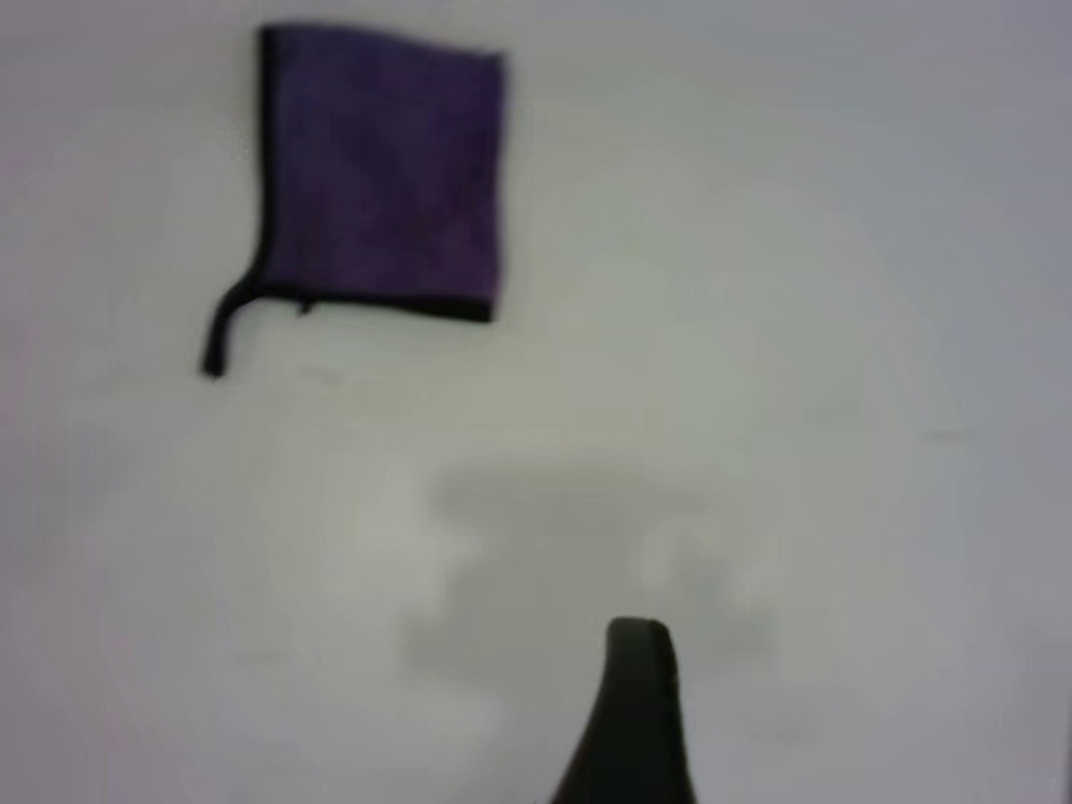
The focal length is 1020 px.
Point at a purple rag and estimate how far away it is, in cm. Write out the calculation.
Position in the image: (381, 124)
Opposite edges: (263, 198), (498, 239)
Apparent size = √((498 − 263)² + (239 − 198)²) = 239 px
Physical size ≈ 10.5 cm
Depth = focal length × physical size / apparent size = 1020 × 10.5 / 239 = 44.8 cm
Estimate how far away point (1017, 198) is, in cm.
50.8
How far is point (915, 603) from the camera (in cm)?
47.6
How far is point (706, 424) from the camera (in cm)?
47.4
